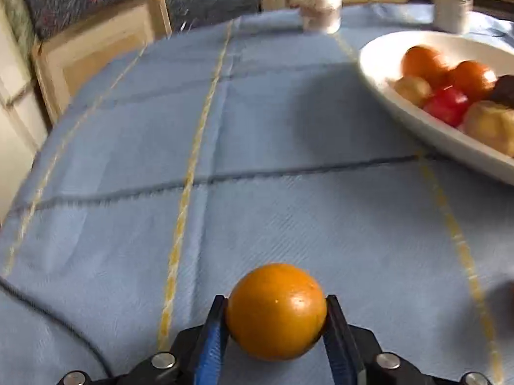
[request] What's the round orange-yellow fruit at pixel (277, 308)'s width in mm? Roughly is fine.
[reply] approximately 33 mm
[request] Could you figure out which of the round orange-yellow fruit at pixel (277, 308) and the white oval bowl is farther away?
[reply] the white oval bowl
